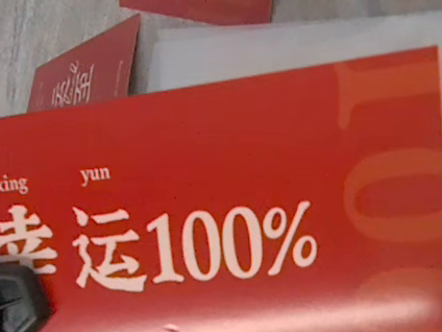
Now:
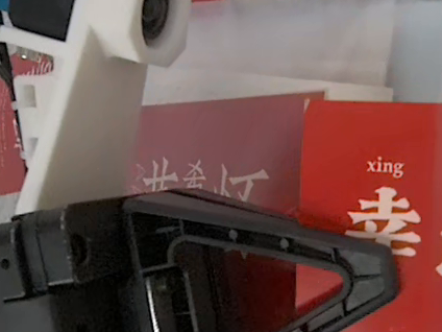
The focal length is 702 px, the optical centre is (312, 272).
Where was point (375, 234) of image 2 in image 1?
moved
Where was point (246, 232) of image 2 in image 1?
moved
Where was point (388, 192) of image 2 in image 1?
moved
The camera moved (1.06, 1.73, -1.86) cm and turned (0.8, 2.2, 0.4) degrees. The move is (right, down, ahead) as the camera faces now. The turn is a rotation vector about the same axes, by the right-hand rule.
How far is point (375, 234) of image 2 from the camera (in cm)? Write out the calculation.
In image 1: it moved, so can't triangulate
Depth ≈ 22.5 cm
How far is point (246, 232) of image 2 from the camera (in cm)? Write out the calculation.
In image 1: it moved, so can't triangulate
Depth ≈ 21.3 cm
